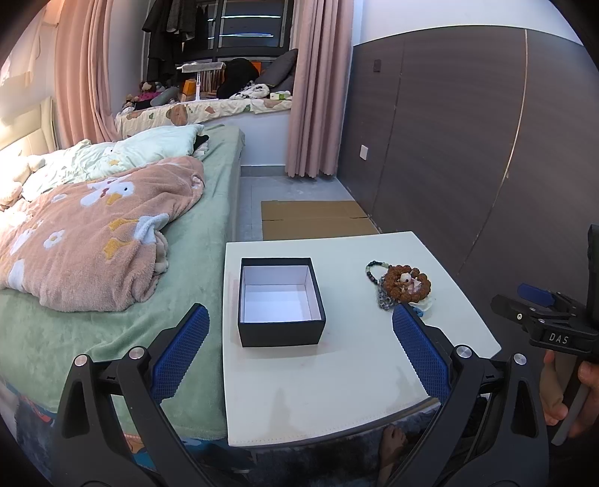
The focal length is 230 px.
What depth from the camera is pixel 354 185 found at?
165.5cm

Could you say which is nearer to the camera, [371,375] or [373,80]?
[371,375]

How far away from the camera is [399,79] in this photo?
0.938 metres

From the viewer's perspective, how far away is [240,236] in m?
1.212

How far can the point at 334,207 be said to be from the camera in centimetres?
154.9

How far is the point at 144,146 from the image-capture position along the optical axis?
73.0 centimetres

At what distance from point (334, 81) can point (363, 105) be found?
1.013ft

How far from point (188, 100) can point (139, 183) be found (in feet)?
4.948

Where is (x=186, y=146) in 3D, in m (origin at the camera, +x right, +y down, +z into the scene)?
(-0.446, -0.369, 0.778)

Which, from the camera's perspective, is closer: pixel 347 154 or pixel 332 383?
pixel 332 383

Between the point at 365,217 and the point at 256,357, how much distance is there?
133.9cm

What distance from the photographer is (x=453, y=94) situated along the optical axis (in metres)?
0.631

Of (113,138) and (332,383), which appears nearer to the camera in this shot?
(332,383)

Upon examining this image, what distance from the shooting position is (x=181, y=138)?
0.794 m

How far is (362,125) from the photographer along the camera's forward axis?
1429mm

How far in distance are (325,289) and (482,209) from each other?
2.200 ft

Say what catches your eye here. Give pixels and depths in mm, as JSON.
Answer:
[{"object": "bed", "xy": [193, 262], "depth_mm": 402}, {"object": "dark wood wall panel", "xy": [467, 150], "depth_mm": 641}, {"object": "white table", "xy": [337, 374], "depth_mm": 257}, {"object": "open black box", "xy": [279, 299], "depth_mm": 349}]

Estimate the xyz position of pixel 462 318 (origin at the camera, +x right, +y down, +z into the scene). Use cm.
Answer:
(29.6, 14.3, 32.4)
